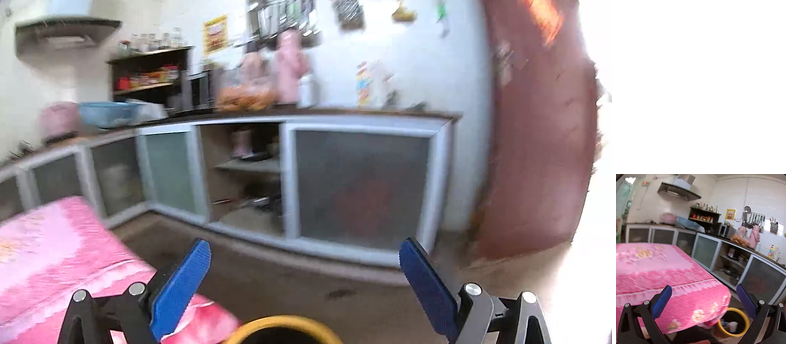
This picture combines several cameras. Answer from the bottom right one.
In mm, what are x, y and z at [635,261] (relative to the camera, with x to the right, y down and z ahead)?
(-376, 11, 347)

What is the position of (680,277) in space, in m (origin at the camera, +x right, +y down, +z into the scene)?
(-0.098, 0.085, 0.363)

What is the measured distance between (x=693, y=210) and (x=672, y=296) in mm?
2207

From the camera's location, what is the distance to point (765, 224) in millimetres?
1075

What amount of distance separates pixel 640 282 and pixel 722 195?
2545mm

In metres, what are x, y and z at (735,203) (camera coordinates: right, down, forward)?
(0.816, -1.360, 1.480)

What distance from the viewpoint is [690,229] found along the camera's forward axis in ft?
5.08

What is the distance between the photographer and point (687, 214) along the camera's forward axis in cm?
189.7

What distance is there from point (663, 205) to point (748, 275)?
7.036 ft

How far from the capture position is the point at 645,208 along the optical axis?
1.17m

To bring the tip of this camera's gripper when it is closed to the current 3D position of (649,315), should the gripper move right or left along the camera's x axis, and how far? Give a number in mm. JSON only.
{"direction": "left", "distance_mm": 49}

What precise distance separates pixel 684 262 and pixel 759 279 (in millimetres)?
935

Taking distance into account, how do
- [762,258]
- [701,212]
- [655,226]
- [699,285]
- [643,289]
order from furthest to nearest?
1. [701,212]
2. [655,226]
3. [762,258]
4. [699,285]
5. [643,289]

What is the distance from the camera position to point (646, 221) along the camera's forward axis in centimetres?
131.3

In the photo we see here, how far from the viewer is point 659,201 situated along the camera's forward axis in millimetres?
1277

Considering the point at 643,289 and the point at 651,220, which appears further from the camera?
the point at 651,220

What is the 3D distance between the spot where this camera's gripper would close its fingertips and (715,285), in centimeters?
27.3

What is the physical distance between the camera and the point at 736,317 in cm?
52.1

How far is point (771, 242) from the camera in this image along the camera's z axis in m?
1.02

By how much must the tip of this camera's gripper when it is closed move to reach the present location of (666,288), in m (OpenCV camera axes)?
(-0.051, -0.001, -0.032)

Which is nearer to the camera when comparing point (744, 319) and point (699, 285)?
point (699, 285)

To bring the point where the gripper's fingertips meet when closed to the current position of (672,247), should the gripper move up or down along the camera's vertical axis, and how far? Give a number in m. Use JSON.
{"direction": "up", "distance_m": 0.162}

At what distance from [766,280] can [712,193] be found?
107.67 inches

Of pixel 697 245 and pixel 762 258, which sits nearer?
pixel 762 258

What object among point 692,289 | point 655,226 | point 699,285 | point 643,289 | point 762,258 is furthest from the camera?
point 655,226

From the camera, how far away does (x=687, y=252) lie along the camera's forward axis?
176.0cm

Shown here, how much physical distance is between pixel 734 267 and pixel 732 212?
1309 millimetres
